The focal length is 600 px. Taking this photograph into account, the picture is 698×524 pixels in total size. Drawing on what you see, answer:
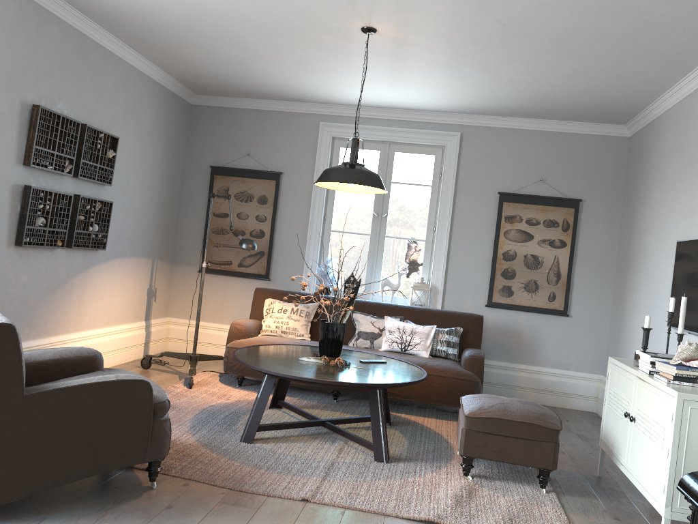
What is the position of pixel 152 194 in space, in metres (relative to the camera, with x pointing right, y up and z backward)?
(-1.90, 0.62, -5.85)

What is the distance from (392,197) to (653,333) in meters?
2.73

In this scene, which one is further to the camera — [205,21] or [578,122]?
[578,122]

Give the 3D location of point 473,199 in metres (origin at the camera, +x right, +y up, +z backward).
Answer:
(1.24, 0.58, -6.01)

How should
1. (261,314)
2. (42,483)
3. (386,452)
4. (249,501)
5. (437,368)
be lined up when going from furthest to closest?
1. (261,314)
2. (437,368)
3. (386,452)
4. (249,501)
5. (42,483)

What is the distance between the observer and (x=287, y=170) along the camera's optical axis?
631 cm

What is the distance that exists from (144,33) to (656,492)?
14.8 feet

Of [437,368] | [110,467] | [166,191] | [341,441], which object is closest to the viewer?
[110,467]

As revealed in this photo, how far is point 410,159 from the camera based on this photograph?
6.16 metres

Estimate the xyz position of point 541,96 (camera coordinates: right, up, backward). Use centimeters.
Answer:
(163, 137, -512)

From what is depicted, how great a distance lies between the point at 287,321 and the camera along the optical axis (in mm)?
5396

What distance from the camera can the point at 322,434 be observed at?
400 centimetres

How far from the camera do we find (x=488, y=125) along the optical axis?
5990mm

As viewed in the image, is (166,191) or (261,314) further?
(166,191)

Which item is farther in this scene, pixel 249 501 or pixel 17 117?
pixel 17 117

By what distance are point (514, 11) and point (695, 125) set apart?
66.0 inches

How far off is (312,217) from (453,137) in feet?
5.36

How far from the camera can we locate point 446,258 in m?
6.00

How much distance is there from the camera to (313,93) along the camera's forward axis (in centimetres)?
582

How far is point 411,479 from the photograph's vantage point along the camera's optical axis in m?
3.36

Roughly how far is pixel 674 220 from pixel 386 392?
2451mm

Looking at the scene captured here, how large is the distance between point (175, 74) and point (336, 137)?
168 cm

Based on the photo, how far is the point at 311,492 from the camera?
2.98 metres
